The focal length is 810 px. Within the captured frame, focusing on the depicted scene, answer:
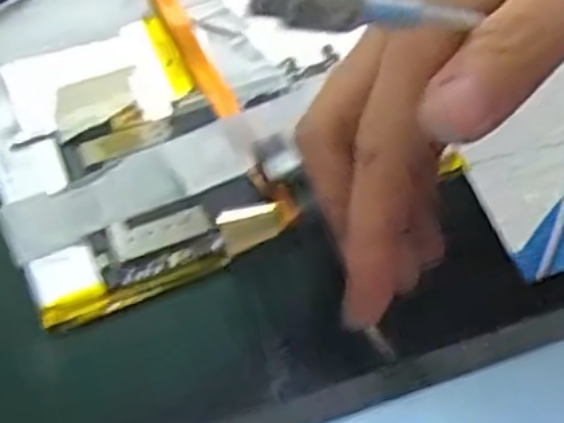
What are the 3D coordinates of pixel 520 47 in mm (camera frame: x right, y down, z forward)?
(50, -34, 166)

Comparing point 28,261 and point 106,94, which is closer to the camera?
point 28,261

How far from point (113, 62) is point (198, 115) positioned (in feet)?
0.118

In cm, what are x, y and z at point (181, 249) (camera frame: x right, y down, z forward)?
(-2.8, 1.1, 23.1)

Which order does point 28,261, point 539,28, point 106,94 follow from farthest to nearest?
point 106,94 > point 28,261 > point 539,28

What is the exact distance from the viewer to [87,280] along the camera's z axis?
227 mm

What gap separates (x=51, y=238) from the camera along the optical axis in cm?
23.4

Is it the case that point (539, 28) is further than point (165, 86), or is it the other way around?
point (165, 86)

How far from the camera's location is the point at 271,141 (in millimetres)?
244

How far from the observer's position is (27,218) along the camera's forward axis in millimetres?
239

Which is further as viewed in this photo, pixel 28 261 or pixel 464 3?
pixel 28 261

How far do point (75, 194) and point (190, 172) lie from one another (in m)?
0.033

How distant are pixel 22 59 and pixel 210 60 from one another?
0.192 ft

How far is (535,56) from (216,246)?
105mm

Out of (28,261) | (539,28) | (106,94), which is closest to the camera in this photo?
(539,28)

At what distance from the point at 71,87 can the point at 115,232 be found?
5.6cm

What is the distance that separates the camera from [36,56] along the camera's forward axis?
0.265 m

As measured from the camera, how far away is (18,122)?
25.5 cm

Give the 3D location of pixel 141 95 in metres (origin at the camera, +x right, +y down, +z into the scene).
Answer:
(-0.043, -0.036, 0.258)

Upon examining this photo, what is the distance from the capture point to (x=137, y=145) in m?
0.247

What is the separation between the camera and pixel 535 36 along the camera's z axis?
16.6 cm

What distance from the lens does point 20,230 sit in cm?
23.7
